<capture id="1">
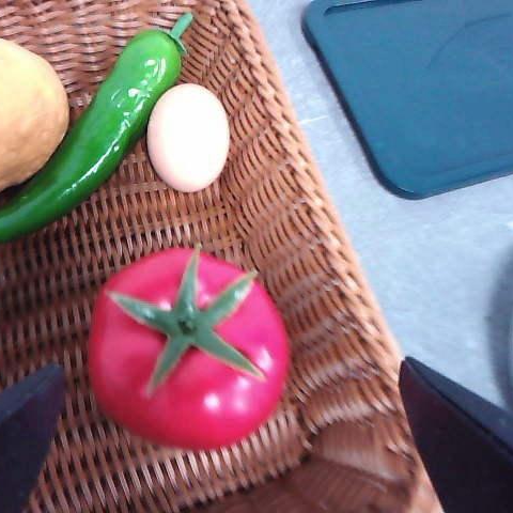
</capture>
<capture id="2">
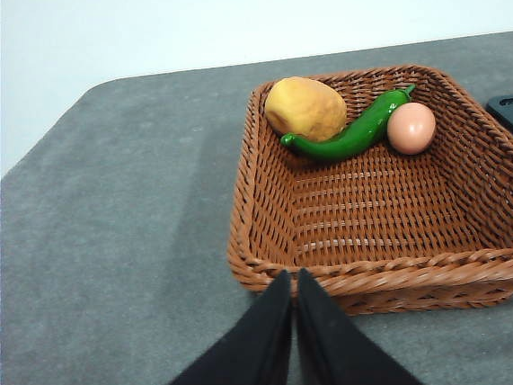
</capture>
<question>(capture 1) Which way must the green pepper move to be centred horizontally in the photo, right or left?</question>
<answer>Right.</answer>
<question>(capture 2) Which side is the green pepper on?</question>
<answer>Right.</answer>
